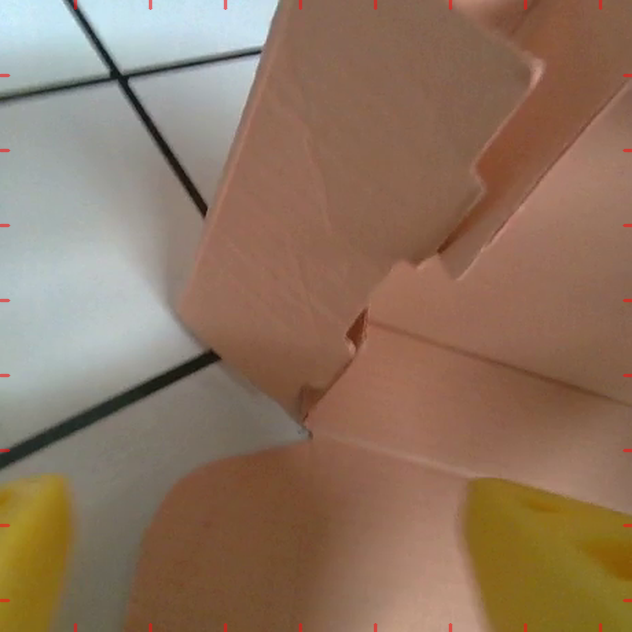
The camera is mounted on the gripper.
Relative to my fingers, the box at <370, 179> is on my right.
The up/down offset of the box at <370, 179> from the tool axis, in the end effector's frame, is 2 inches up.
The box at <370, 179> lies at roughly 3 inches from the camera.
